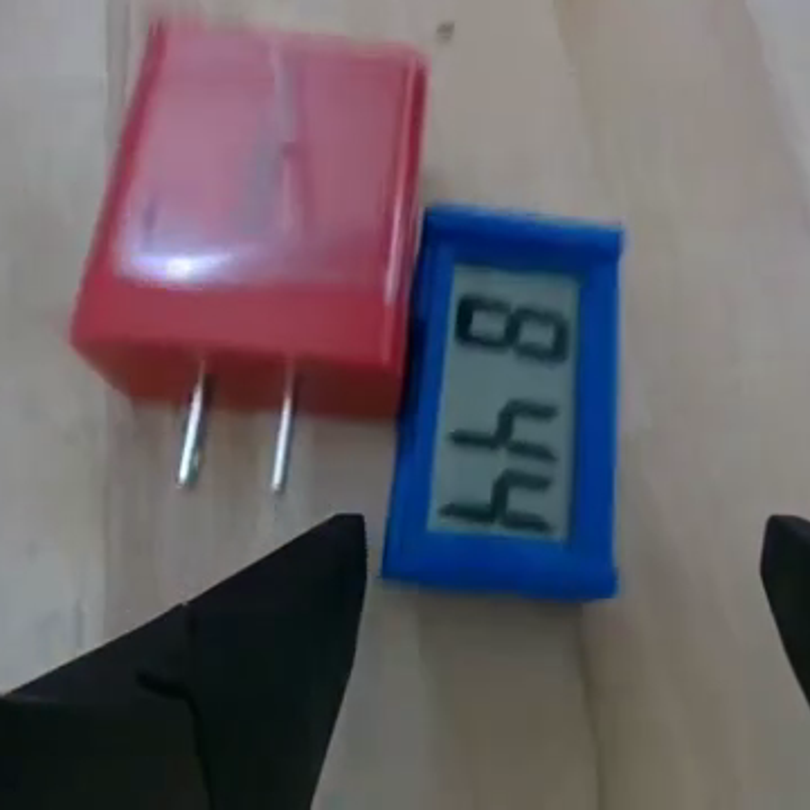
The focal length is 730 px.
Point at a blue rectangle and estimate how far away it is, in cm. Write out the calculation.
Position in the image: (518, 244)
Opposite edges: (498, 589), (541, 218)
Apparent size = sqrt((541 - 498)^2 + (589 - 218)^2) = 373 px
Actual size: about 5.7 cm
Depth = focal length * actual size / apparent size = 730 * 5.7 / 373 = 11.2 cm
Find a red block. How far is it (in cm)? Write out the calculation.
Position in the image: (253, 250)
Opposite edges: (103, 204), (414, 237)
Apparent size = sqrt((414 - 103)^2 + (237 - 204)^2) = 313 px
Actual size: about 4.1 cm
Depth = focal length * actual size / apparent size = 730 * 4.1 / 313 = 9.6 cm
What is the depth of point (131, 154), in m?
0.097
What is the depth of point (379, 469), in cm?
11.8
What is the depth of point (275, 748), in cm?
7.4
